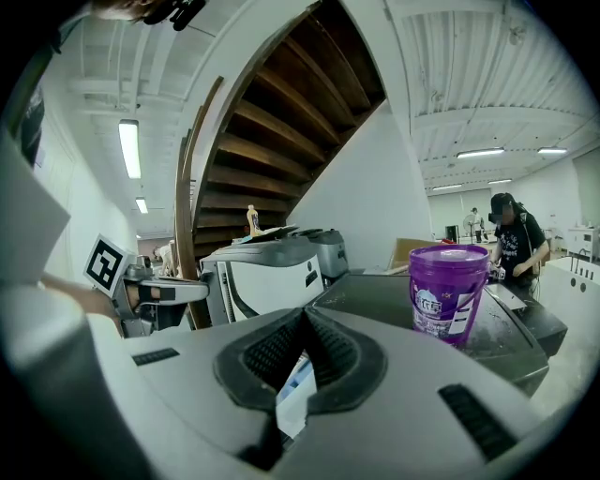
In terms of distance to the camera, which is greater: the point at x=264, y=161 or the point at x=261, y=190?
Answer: point at x=261, y=190
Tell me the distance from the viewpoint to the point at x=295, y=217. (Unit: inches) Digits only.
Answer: 75.2
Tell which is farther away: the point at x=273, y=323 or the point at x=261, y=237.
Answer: point at x=261, y=237
